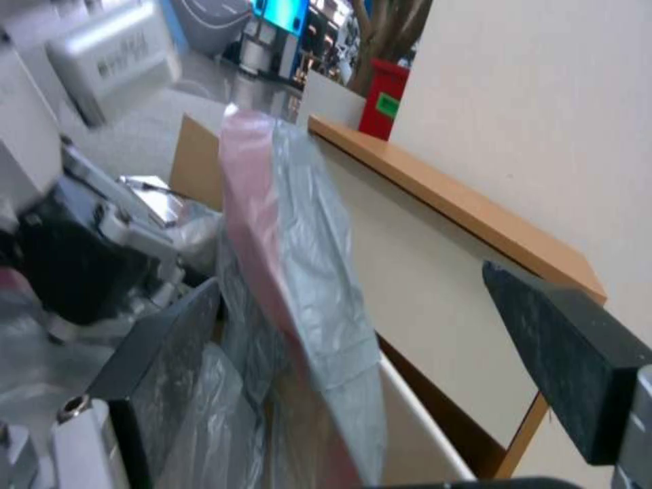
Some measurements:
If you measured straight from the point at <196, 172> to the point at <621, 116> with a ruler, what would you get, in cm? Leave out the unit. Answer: 108.4
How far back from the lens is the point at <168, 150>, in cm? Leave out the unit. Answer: 152.1
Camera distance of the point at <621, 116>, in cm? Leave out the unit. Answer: 54.7
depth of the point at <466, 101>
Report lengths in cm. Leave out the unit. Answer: 67.9
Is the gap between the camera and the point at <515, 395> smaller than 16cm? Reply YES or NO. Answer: NO
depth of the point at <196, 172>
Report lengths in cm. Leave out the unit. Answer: 110.5
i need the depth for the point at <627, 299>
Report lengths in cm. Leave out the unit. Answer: 55.5
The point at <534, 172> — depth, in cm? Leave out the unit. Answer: 62.0
